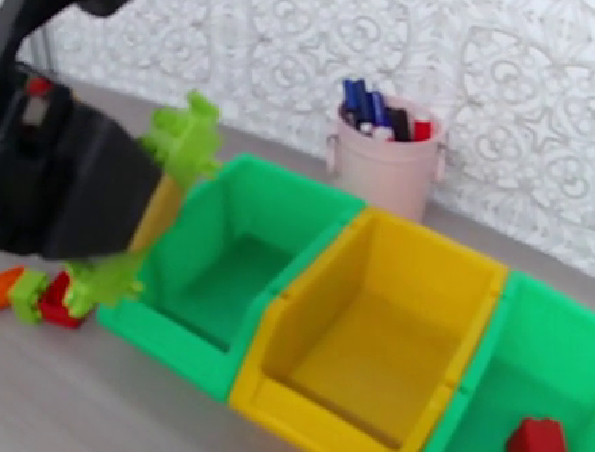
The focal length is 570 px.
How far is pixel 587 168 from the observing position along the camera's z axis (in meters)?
0.491

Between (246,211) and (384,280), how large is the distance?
0.442 ft

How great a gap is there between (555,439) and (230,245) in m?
0.316

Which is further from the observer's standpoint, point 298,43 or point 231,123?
point 231,123

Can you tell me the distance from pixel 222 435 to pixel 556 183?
395 millimetres

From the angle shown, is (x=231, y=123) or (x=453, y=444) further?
(x=231, y=123)

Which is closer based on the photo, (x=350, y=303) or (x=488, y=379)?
(x=488, y=379)

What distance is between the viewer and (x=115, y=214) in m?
0.211

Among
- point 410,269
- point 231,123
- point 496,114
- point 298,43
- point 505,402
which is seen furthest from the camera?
point 231,123

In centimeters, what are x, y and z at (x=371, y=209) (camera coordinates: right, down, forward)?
(5.6, -1.3, 42.8)

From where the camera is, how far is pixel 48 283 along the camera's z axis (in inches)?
16.43

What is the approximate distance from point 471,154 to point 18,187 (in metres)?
0.476

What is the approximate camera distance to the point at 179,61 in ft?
2.290

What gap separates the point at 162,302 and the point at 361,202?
6.88 inches

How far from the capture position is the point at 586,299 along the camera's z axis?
1.585 ft

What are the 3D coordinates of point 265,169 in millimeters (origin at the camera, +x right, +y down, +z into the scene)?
(-25, -46, 461)

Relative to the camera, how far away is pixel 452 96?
538 millimetres

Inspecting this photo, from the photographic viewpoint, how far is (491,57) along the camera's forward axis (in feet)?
1.617

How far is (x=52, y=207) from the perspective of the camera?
19.7 cm

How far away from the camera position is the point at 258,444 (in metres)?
0.353

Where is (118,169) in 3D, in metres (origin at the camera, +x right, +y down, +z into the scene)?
(-0.066, -0.022, 0.204)

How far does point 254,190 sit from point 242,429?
0.203 m

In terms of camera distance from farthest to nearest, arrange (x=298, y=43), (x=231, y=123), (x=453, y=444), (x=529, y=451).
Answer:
1. (x=231, y=123)
2. (x=298, y=43)
3. (x=453, y=444)
4. (x=529, y=451)
